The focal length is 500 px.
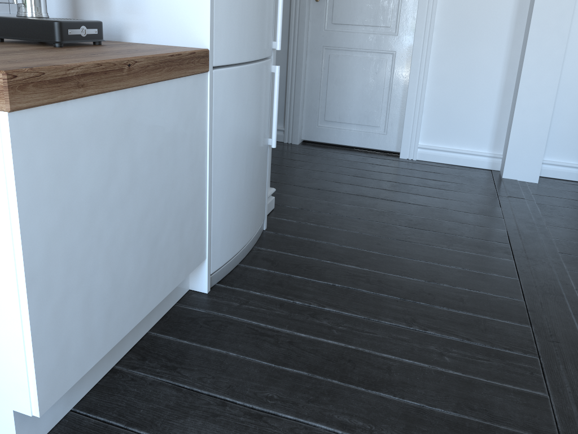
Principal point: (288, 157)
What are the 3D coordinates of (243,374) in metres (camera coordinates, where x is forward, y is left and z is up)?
(1.42, 0.13, -0.62)

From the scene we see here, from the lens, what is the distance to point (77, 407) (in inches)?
50.3

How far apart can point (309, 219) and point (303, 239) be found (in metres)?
0.24

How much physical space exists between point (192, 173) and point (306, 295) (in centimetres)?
65

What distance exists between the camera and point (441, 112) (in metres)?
3.59

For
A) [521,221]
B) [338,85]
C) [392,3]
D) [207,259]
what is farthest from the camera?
[338,85]

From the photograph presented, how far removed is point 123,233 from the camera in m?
1.27

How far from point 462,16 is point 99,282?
119 inches

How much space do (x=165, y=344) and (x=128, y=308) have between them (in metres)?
0.26

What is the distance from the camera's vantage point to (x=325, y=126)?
3.94 meters

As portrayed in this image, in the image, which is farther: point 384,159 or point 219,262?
point 384,159

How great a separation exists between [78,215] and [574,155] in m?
3.33

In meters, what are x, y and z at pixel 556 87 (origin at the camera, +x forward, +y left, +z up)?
(3.14, -1.69, 0.44)

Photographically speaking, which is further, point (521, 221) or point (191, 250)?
point (521, 221)

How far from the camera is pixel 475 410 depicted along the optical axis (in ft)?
4.40

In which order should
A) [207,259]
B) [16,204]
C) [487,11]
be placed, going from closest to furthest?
[16,204] < [207,259] < [487,11]

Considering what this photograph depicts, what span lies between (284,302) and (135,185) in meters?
0.77

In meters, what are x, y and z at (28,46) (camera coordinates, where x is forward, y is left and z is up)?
(1.33, 0.69, 0.30)

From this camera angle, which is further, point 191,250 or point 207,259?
point 207,259

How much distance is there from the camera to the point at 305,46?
3762mm

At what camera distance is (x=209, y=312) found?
1.71 m

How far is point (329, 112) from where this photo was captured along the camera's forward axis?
12.8 feet

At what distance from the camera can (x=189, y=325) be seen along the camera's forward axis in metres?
1.63
